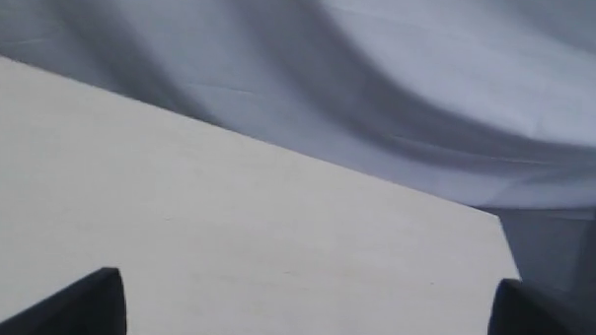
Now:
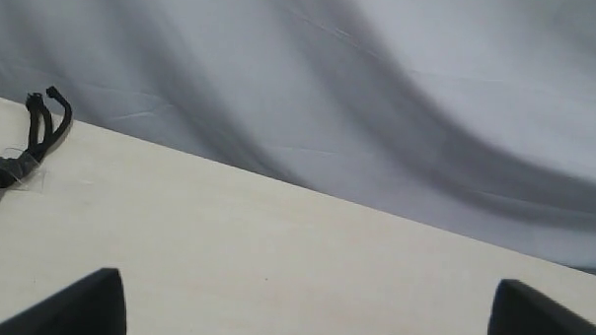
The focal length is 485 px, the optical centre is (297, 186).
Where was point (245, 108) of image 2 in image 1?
[157, 40]
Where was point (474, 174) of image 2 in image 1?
[388, 118]
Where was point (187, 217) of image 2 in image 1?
[89, 153]
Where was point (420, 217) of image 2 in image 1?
[337, 159]
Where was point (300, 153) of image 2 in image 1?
[217, 91]
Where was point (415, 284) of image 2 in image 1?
[326, 222]
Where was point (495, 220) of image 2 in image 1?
[406, 163]
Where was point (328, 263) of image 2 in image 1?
[240, 202]
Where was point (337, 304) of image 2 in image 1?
[249, 242]
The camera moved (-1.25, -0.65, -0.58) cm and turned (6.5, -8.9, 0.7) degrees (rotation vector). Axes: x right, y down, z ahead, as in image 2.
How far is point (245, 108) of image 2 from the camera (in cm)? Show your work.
In image 1: (157, 40)
Lens distortion: small
Without the rotation = (157, 40) rotated by (-6.5, 8.9, -0.7) degrees = (237, 103)
Parallax in x = 237 - 245 = -8 px, too small to triangulate
Estimated depth ~ 93.0 cm
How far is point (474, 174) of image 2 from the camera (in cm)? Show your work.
In image 1: (388, 118)
Lens distortion: small
Without the rotation = (388, 118) rotated by (-6.5, 8.9, -0.7) degrees = (467, 170)
Parallax in x = 467 - 474 = -7 px, too small to triangulate
Estimated depth ~ 93.9 cm
